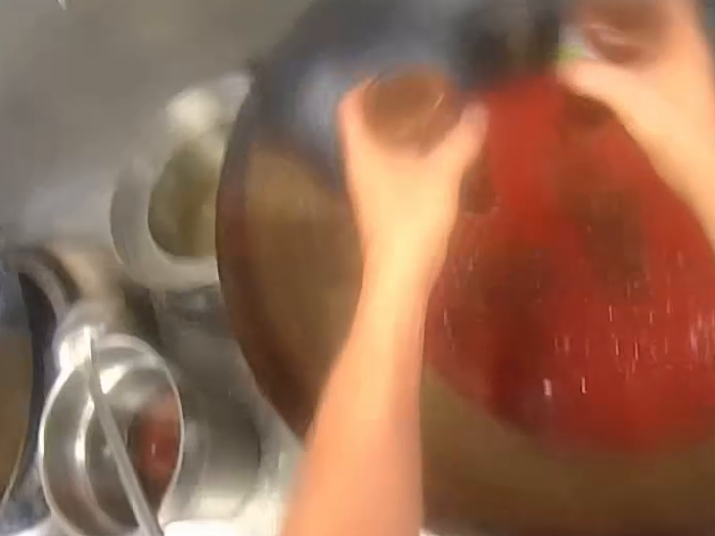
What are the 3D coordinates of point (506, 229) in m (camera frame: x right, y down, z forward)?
(0.146, -0.040, 0.613)

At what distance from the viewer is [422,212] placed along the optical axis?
0.379 metres

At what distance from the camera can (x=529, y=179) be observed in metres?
0.611

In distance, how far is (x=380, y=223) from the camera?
38.7 cm

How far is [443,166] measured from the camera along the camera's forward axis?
38.3 cm

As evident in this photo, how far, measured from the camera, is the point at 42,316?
0.870m

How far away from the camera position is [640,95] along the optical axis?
0.330 meters

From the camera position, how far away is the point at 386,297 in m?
0.374

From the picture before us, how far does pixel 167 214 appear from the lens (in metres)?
0.931

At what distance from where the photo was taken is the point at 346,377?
370mm
